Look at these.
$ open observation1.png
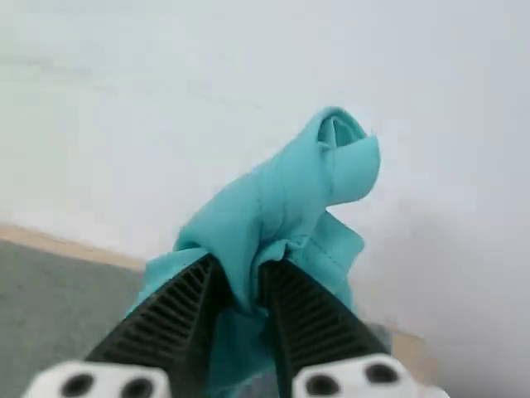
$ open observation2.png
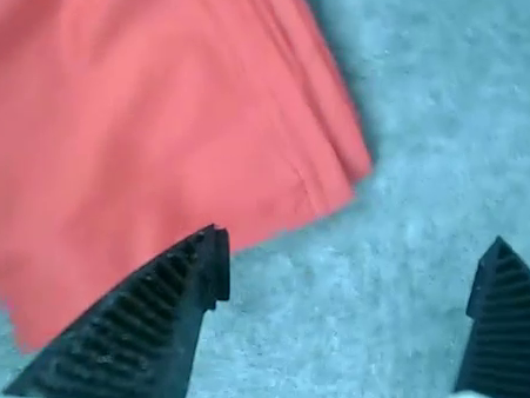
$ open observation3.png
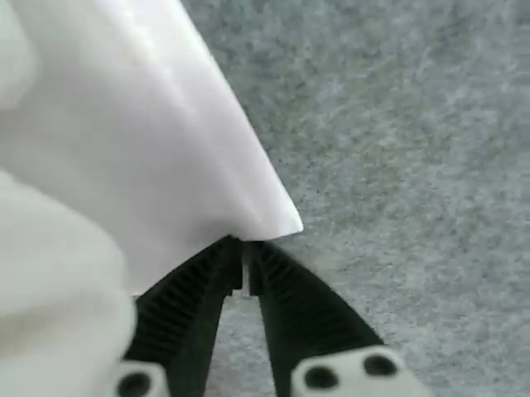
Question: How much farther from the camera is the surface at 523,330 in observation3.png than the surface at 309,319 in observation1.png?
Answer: 5.4 cm.

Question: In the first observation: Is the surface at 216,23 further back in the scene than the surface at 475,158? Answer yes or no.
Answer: Yes.

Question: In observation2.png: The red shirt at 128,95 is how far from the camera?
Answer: 21.7 cm.

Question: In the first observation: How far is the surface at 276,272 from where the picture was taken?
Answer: 11.4 cm.

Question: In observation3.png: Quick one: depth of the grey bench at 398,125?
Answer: 9.5 cm.

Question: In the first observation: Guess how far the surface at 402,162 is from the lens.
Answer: 41.3 cm.

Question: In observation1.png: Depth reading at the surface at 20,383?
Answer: 31.5 cm.

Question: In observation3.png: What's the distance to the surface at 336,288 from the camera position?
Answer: 13.5 cm.

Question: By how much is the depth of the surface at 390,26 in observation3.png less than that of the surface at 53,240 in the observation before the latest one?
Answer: 15.5 cm.

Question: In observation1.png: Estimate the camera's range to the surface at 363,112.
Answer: 43.4 cm.

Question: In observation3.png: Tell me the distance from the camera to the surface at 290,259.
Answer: 11.6 cm.

